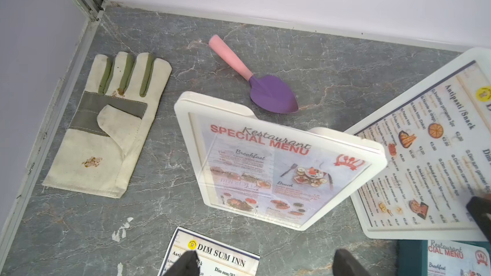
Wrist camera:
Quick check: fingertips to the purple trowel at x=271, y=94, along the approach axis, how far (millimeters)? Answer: Estimated 329mm.
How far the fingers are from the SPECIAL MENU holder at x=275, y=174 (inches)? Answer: I'd put it at 4.2in.
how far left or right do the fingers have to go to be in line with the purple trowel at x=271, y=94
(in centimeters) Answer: Probably 2.1cm right.
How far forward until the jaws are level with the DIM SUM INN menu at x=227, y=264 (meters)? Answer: That'd be 0.135m.
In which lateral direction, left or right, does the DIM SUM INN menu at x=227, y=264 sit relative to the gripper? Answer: That's left.
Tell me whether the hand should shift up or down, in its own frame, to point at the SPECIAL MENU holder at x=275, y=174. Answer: It's down in the gripper's frame.
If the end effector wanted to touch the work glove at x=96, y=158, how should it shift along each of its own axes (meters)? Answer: The gripper should go 0.283m left, 0.072m down and 0.230m forward.
